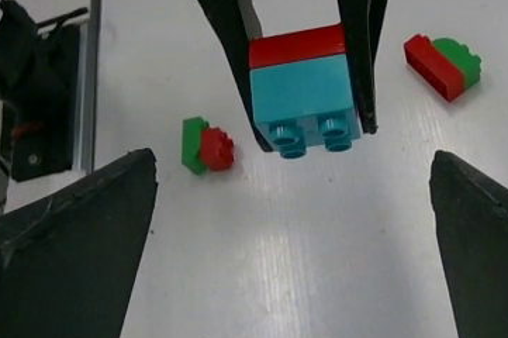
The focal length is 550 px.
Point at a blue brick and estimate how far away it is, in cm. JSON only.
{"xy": [304, 107], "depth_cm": 17.3}
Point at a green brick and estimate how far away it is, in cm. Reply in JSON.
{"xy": [451, 48], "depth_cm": 51.3}
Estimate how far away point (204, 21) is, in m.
0.649
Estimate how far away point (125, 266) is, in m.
0.128
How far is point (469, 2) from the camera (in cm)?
56.9
